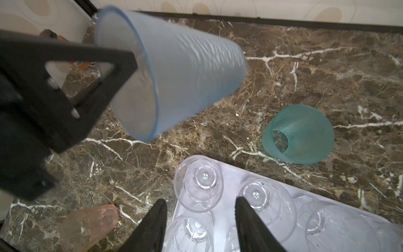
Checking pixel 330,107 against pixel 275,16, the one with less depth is pixel 330,107.
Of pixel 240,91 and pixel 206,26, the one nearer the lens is pixel 240,91.
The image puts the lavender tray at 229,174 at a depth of 308 millimetres.
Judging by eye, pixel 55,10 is 458 millimetres from the camera.
